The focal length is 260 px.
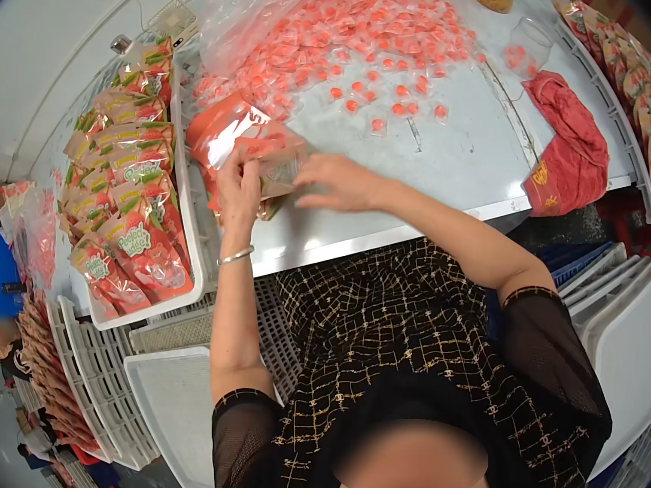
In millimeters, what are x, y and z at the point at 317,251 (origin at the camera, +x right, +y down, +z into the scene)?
(-14, 14, 456)

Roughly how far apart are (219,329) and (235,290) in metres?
0.059

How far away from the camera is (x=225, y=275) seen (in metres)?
0.325

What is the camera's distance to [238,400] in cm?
24.9

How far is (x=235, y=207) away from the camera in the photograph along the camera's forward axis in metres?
0.315

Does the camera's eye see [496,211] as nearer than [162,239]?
Yes

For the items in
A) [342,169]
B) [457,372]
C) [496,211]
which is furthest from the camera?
[496,211]

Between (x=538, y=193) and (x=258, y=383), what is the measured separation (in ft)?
1.836

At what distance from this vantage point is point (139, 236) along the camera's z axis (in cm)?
41.6

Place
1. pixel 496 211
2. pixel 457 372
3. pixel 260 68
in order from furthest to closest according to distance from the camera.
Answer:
1. pixel 260 68
2. pixel 496 211
3. pixel 457 372

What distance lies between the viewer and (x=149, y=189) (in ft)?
1.386

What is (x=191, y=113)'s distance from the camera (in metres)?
0.550

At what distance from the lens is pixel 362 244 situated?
43.4cm

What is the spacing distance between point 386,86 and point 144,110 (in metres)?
0.501

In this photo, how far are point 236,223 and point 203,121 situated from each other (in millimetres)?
325

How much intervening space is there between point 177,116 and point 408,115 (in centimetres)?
48.1

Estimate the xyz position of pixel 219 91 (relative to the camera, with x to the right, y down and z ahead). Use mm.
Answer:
(-235, -348, 489)

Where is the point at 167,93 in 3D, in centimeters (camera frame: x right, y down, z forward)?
(-36.3, -35.8, 46.0)

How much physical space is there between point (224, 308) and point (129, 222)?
0.307 m

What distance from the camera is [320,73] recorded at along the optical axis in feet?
1.487

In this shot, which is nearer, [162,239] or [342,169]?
[342,169]

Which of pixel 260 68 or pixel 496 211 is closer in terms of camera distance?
pixel 496 211

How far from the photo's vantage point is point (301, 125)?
467 mm
